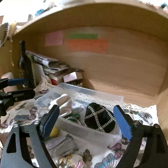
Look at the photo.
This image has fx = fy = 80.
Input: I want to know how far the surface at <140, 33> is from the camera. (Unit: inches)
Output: About 8.8 inches
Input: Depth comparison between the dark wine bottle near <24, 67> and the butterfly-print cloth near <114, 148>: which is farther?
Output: The dark wine bottle
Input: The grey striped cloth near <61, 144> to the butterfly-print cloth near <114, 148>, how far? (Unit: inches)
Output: About 5.7 inches
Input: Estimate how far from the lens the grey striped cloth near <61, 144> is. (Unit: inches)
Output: About 5.5 inches
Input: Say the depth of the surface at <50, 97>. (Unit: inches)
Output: About 11.2 inches
